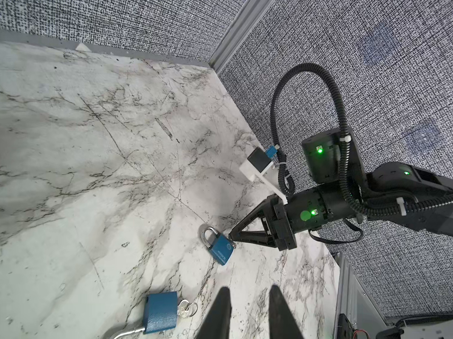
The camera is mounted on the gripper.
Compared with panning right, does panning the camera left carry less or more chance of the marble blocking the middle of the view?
more
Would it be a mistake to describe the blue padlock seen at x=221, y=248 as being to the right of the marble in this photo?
no
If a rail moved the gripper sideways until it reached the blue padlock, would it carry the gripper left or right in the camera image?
left
